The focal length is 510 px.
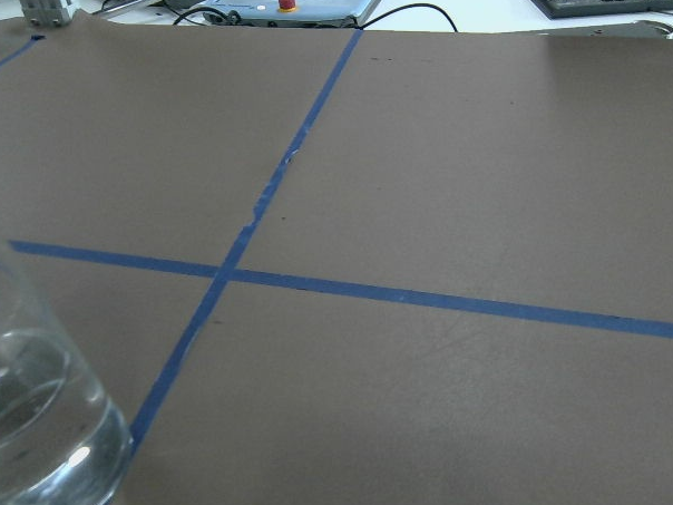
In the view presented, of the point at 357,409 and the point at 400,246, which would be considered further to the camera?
the point at 400,246

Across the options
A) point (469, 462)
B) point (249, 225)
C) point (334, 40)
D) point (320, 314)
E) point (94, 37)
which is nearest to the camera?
point (469, 462)

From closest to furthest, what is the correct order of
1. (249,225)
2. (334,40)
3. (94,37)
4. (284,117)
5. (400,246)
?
(400,246) < (249,225) < (284,117) < (334,40) < (94,37)

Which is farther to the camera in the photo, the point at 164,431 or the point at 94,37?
the point at 94,37

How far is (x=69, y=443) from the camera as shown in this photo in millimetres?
209

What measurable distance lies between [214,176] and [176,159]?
45 mm

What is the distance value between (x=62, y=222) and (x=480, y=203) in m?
0.300

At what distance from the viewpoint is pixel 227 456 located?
0.789 feet

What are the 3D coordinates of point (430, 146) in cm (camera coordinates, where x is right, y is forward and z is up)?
(7.6, 41.7, 8.6)

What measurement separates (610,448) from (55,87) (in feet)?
1.912

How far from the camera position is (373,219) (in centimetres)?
35.7

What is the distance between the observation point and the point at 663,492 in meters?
0.217

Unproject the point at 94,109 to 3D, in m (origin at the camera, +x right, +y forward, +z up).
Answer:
(-0.234, 0.499, 0.138)

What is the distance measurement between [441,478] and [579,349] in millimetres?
105

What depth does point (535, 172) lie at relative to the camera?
38.4cm

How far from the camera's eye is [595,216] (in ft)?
1.131

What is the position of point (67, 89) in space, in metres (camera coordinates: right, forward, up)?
(-0.279, 0.535, 0.169)

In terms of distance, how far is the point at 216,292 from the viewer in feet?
1.036

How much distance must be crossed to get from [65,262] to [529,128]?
0.368 meters

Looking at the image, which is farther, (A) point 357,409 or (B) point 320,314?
(B) point 320,314

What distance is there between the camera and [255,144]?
437 mm

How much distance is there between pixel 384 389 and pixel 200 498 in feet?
0.325

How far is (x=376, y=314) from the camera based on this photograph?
296 millimetres
